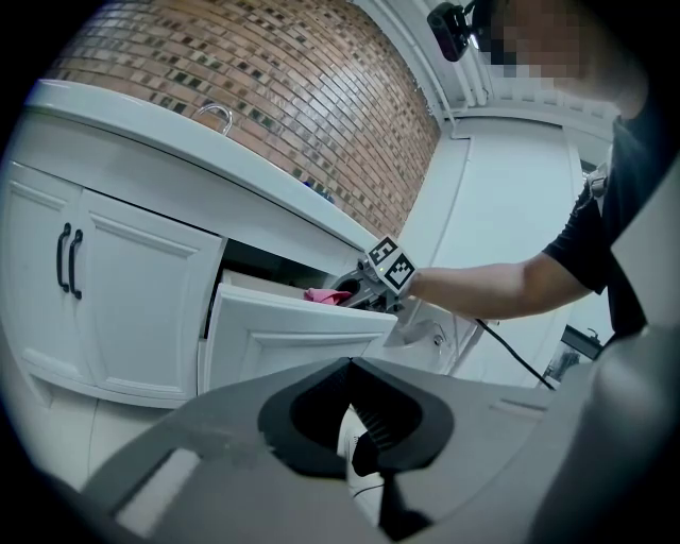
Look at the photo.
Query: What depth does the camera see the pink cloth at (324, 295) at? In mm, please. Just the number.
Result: 266
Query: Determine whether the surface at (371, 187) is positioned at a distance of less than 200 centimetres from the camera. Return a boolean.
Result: true
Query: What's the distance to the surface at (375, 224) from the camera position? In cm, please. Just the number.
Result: 112.7
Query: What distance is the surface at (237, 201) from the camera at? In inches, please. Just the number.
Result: 9.4
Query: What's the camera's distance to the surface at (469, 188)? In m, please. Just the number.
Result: 1.024
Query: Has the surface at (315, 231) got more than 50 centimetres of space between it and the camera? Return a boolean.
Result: false
